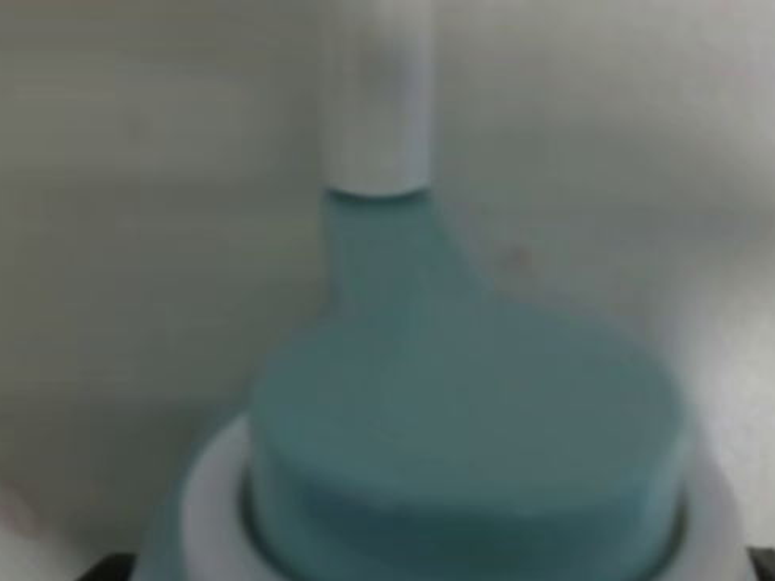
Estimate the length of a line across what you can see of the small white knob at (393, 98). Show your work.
True size ≈ 1.2 cm
Edge pixels: (322, 97), (433, 99)
Size in the image = √((433 - 322)² + (99 - 97)²) = 111 px
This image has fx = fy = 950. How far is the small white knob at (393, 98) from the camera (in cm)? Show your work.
Distance from the camera = focal length × true size / size in the image = 950 × 1.2 / 111 = 10.3 cm
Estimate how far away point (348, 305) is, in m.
0.118
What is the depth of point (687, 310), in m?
0.116
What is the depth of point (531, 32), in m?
0.101
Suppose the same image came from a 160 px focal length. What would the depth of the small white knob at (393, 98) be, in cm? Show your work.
Distance from the camera = focal length × true size / size in the image = 160 × 1.2 / 111 = 1.7 cm
